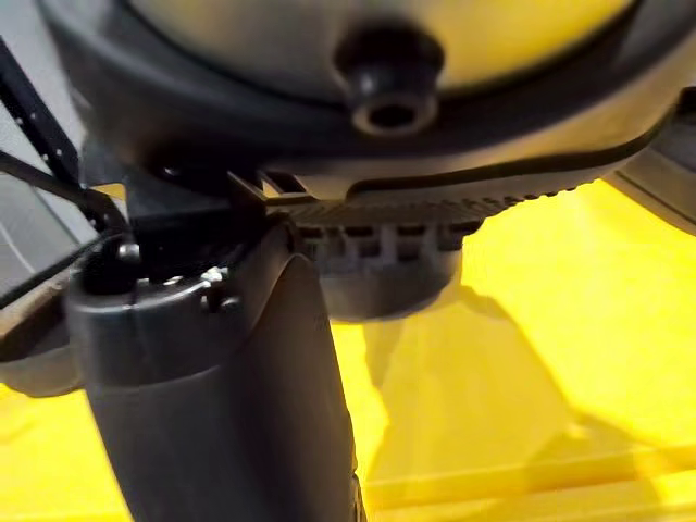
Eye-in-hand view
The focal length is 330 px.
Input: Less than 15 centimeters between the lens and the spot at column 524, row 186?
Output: Yes
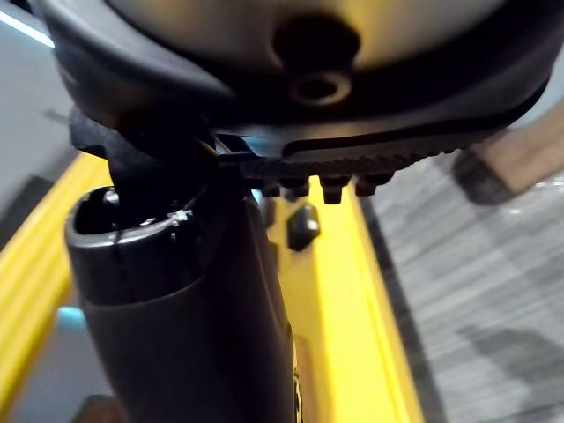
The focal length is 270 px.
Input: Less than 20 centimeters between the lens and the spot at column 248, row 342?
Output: Yes
